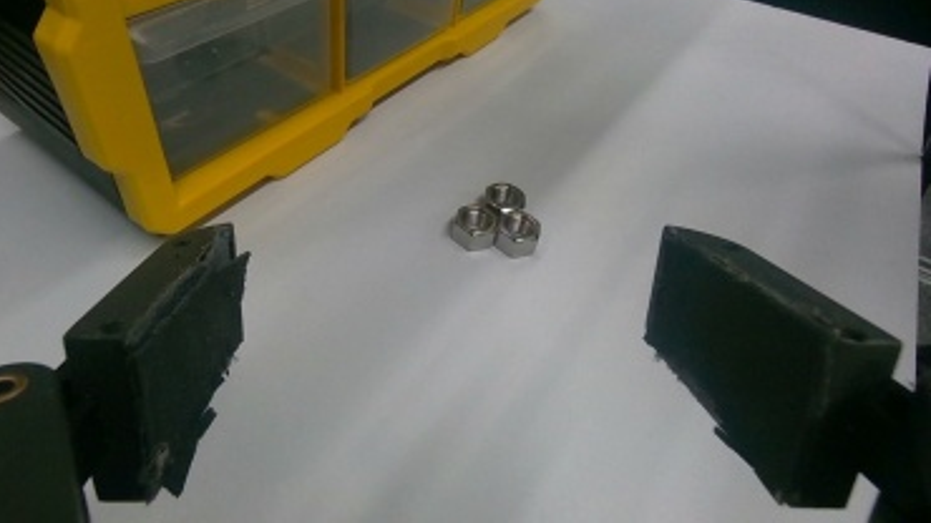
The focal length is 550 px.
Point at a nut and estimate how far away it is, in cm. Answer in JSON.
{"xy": [474, 227], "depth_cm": 27.2}
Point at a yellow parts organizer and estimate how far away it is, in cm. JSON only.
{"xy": [230, 46], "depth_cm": 24.5}
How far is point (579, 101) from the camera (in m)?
0.376
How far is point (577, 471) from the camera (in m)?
0.199
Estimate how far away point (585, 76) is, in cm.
40.2
